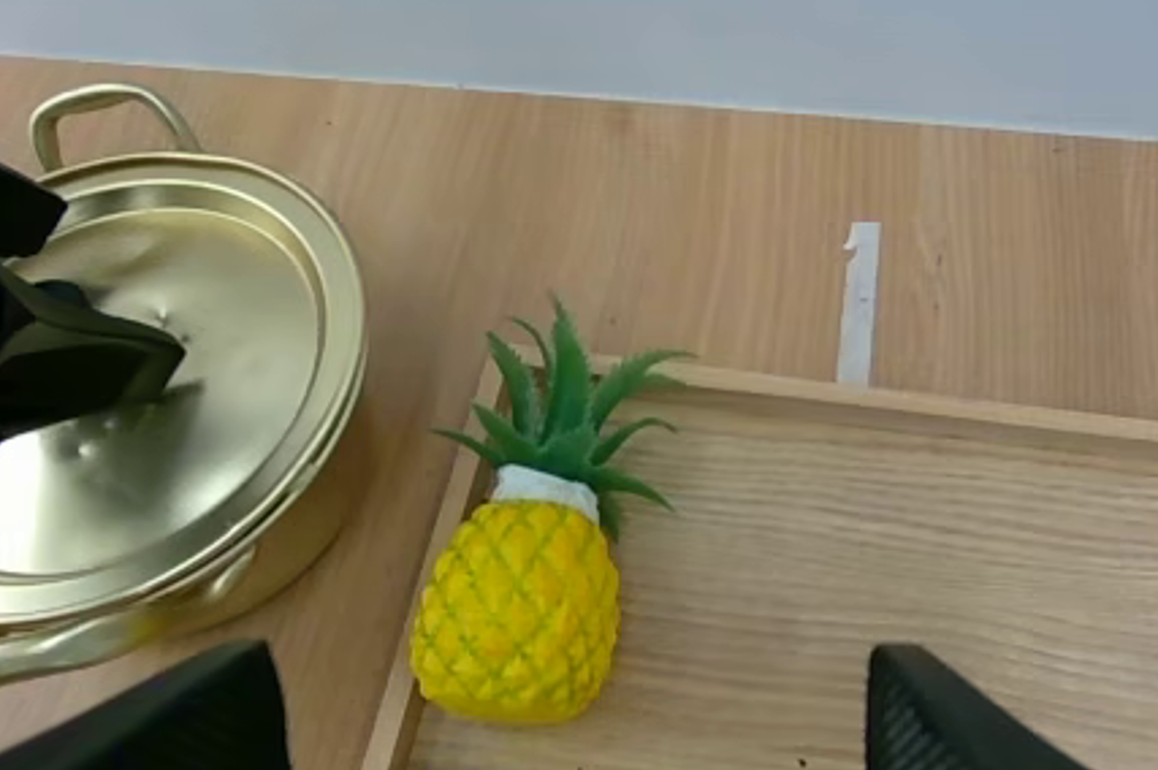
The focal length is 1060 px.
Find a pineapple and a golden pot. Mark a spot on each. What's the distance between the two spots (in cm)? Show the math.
Pineapple: pixel (519, 600), depth: about 28.5 cm
Golden pot: pixel (117, 530), depth: about 29.6 cm
Gap in the image plane: about 11.7 cm
Depth gap = 29.6 - 28.5 = 1.1 cm
Distance = sqrt(gap in the image plane^2 + depth gap^2) = sqrt(11.7^2 + 1.1^2) = 11.8 cm
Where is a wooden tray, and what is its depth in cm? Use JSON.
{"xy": [1069, 557], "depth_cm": 34.4}
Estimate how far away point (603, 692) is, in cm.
33.0
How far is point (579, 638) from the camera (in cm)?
28.8
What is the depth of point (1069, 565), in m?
0.343
